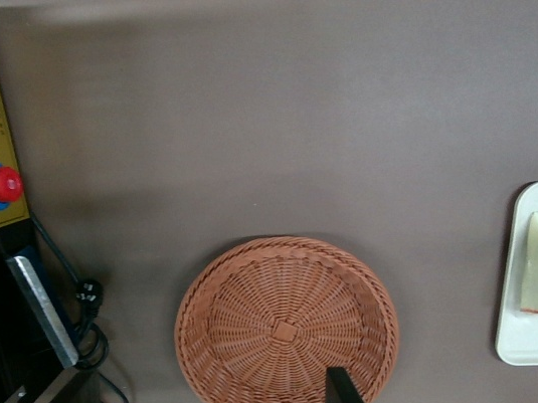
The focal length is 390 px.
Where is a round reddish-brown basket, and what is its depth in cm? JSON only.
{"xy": [284, 309], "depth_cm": 53.8}
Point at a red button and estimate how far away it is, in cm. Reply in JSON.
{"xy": [4, 183], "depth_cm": 44.7}
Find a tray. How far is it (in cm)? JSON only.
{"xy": [532, 339], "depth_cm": 55.3}
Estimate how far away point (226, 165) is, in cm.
50.2
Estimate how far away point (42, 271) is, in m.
0.512
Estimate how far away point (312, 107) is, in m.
0.479
